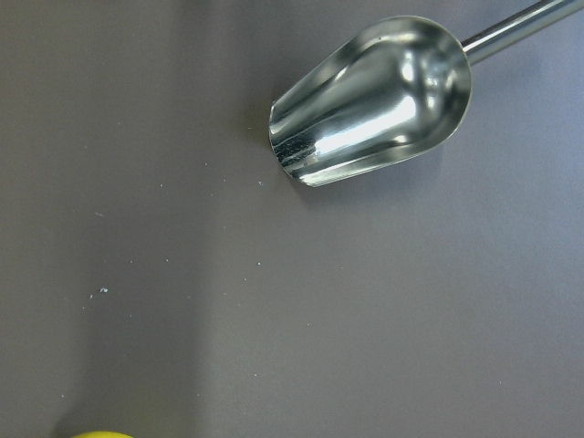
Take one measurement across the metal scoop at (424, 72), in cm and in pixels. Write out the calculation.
True span ≈ 8.9 cm
Opposite edges: (387, 18), (459, 122)
Apparent span = √((459 - 387)² + (122 - 18)²) = 126 px
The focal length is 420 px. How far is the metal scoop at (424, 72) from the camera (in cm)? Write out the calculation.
Depth = focal length × true span / apparent span = 420 × 8.9 / 126 = 29.7 cm
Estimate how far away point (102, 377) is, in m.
0.324
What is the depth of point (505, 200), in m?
0.345
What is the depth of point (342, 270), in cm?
33.6
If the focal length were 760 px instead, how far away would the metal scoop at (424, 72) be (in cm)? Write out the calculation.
Depth = focal length × true span / apparent span = 760 × 8.9 / 126 = 53.7 cm
